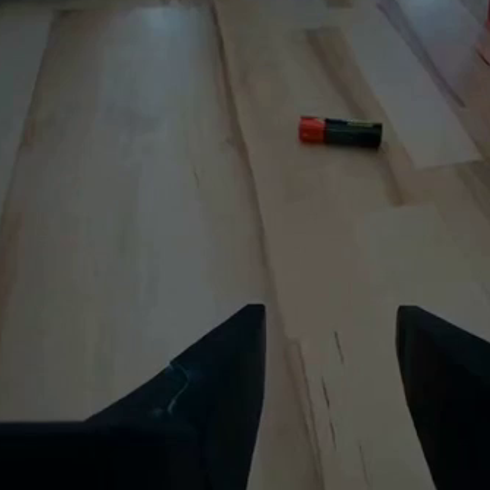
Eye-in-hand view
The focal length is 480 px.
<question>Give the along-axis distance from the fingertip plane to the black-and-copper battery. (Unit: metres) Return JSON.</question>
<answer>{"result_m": 0.189}</answer>
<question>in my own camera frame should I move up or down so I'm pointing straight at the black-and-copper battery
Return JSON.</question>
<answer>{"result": "up"}</answer>
